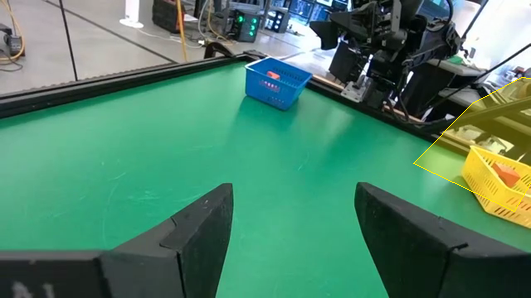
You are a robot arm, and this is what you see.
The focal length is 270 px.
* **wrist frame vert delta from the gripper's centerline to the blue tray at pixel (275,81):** 7 mm up
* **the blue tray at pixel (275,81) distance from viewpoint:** 498 mm
